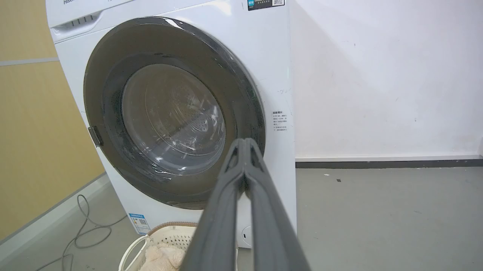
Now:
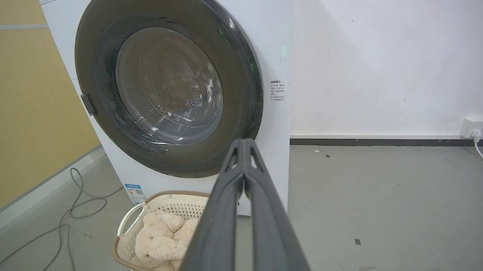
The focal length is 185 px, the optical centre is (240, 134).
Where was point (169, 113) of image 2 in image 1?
[174, 143]
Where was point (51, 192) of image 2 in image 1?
[57, 219]
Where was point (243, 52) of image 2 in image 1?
[244, 86]
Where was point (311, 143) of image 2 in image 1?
[320, 167]
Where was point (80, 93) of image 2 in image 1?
[87, 125]
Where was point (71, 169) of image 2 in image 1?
[78, 196]
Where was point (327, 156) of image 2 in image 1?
[338, 180]
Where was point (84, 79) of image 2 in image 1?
[92, 113]
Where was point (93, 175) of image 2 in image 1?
[99, 201]
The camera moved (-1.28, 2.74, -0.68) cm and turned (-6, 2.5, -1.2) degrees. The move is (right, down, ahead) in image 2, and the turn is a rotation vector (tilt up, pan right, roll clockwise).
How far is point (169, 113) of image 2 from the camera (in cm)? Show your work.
Match in image 1: (174, 143)
Lens distortion: small
Without the rotation = (174, 143) rotated by (6, -2.5, 1.2) degrees = (165, 122)
Parallax in y = 122 − 113 = 9 px, too small to triangulate
Depth ≈ 56.7 cm
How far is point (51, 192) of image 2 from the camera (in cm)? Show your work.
Match in image 1: (57, 219)
Lens distortion: too large to triangulate
Depth ≈ 92.0 cm
